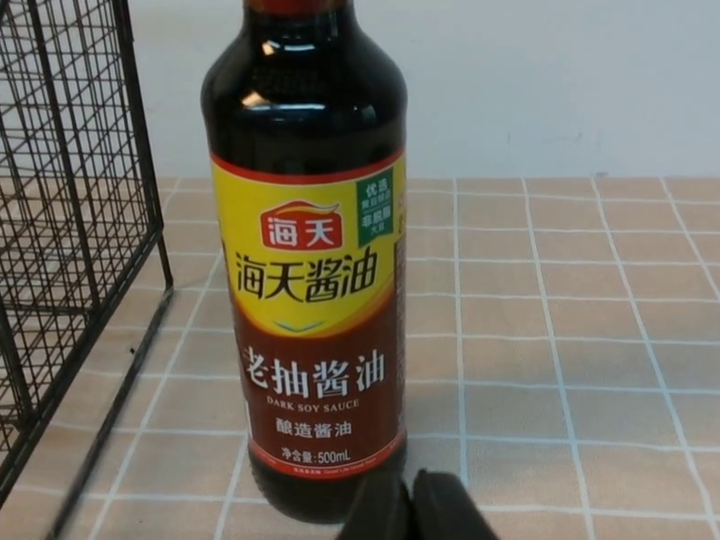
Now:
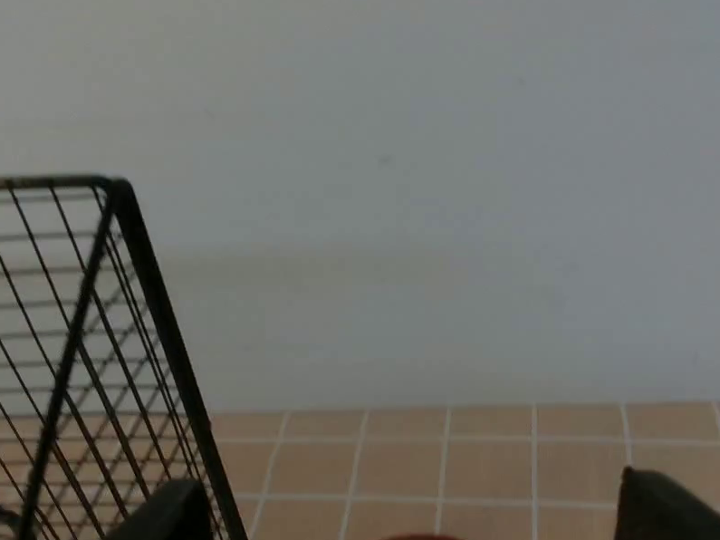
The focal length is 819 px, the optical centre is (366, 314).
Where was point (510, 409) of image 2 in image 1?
hidden
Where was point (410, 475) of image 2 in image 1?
hidden
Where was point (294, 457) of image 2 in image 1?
[181, 198]
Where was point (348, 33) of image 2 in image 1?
out of view
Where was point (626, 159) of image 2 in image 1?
out of view
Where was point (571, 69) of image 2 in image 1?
out of view
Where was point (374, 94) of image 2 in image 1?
out of view
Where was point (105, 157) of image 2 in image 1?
out of view
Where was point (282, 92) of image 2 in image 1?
out of view
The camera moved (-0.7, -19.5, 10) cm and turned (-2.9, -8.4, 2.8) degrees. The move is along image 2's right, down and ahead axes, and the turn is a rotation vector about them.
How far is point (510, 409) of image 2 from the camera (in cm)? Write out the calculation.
Match in image 1: hidden, so can't triangulate
Estimated depth ≈ 50.9 cm
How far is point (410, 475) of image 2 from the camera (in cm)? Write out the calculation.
Match in image 1: hidden, so can't triangulate
Estimated depth ≈ 47.4 cm
